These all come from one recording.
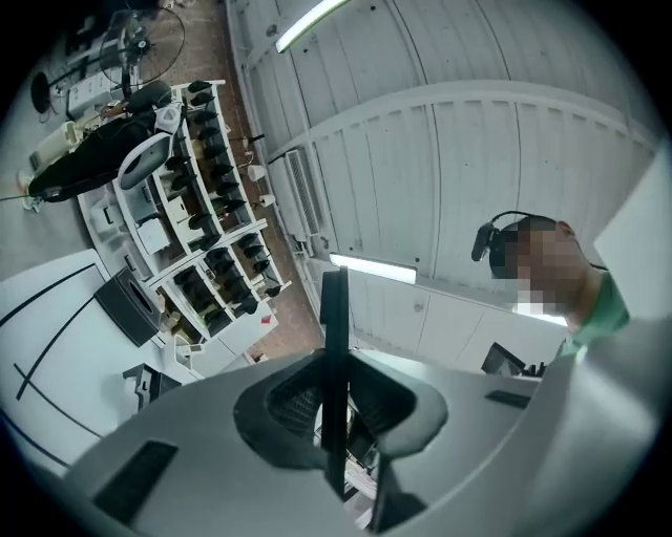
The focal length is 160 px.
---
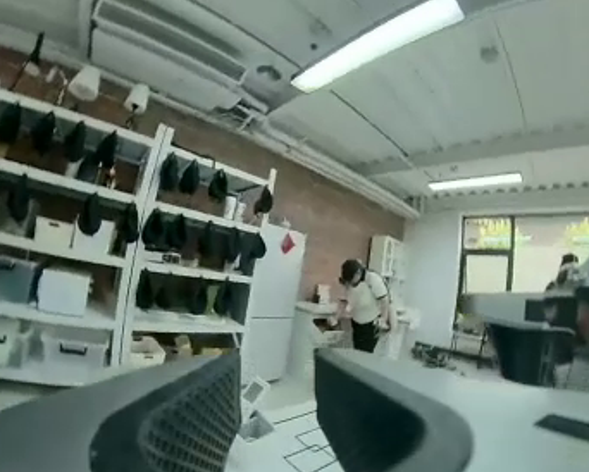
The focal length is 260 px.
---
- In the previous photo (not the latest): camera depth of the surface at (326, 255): 3.07 m
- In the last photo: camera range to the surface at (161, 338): 2.07 m
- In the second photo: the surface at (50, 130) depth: 1.16 m
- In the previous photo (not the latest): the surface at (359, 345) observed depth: 3.77 m
